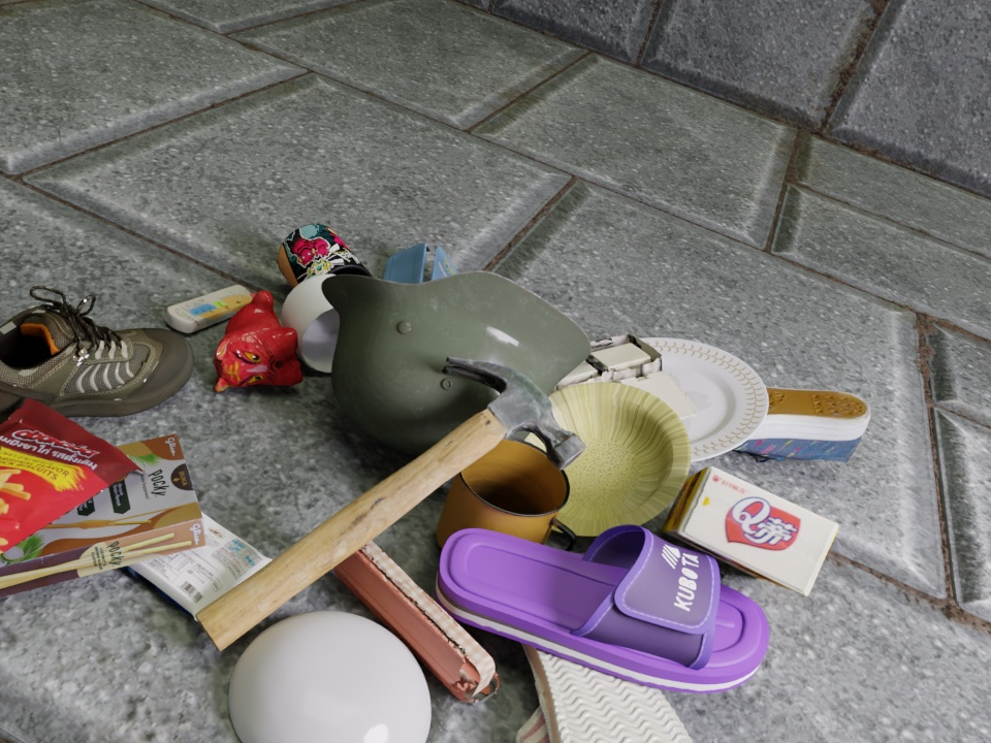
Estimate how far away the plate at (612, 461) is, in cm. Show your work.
Edges: (594, 382), (594, 537)
Actual size parallel to the image plane ~ 15.5 cm
Size in pixels = 537 - 382 = 155 px
Focal length ~ 950 px
Distance = focal length * actual size / size in pixels = 950 * 15.5 / 155 = 95.0 cm
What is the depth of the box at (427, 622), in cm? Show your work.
Edges: (353, 554), (490, 694)
Actual size parallel to the image plane ~ 15.7 cm
Size in pixels = sqrt((490 - 353)**2 + (694 - 554)**2) = 196 px
Distance = focal length * actual size / size in pixels = 950 * 15.7 / 196 = 76.1 cm
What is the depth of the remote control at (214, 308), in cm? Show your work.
Edges: (166, 323), (252, 295)
Actual size parallel to the image plane ~ 10.2 cm
Size in pixels = sqrt((252 - 166)**2 + (323 - 295)**2) = 90 px
Distance = focal length * actual size / size in pixels = 950 * 10.2 / 90 = 107.7 cm
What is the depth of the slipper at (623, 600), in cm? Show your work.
Edges: (446, 541), (766, 652)
Actual size parallel to the image plane ~ 26.3 cm
Size in pixels = sqrt((766 - 446)**2 + (652 - 541)**2) = 339 px
Distance = focal length * actual size / size in pixels = 950 * 26.3 / 339 = 73.7 cm
